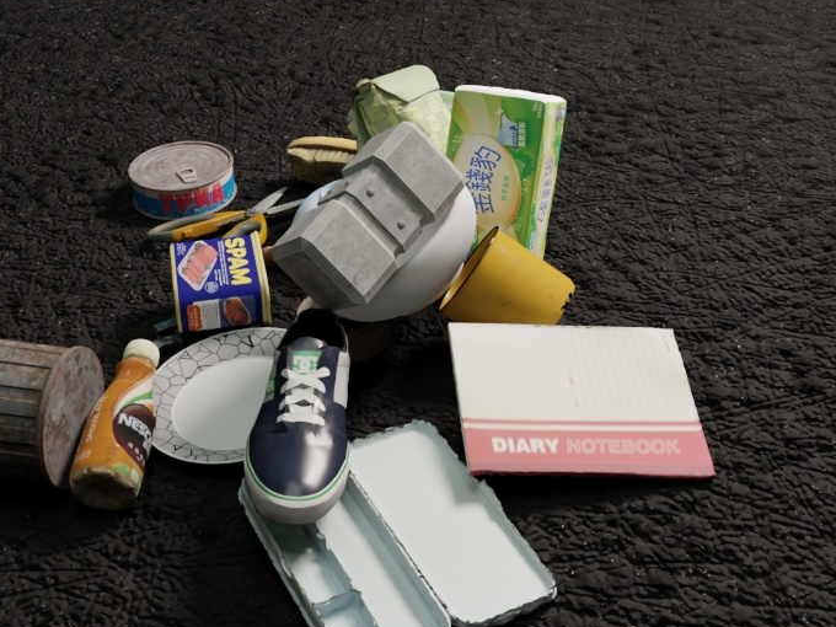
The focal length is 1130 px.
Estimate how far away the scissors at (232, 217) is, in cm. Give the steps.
Edge pixels: (162, 241), (301, 200)
Physical span across the line of sight ≈ 17.1 cm
Span in the image = √((301 - 162)² + (241 - 200)²) = 145 px
Depth = focal length · physical span / span in the image = 1130 · 17.1 / 145 = 133.3 cm
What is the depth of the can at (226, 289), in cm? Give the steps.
Edge pixels: (172, 289), (267, 279)
Physical span across the line of sight ≈ 9.8 cm
Span in the image = √((267 - 172)² + (289 - 279)²) = 96 px
Depth = focal length · physical span / span in the image = 1130 · 9.8 / 96 = 115.4 cm
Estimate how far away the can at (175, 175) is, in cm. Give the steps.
Edge pixels: (129, 181), (235, 181)
Physical span across the line of sight ≈ 13.2 cm
Span in the image = 235 - 129 = 106 px
Depth = focal length · physical span / span in the image = 1130 · 13.2 / 106 = 140.7 cm
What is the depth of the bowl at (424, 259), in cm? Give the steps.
Edge pixels: (341, 317), (470, 191)
Physical span across the line of sight ≈ 17.6 cm
Span in the image = √((470 - 341)² + (317 - 191)²) = 180 px
Depth = focal length · physical span / span in the image = 1130 · 17.6 / 180 = 110.5 cm
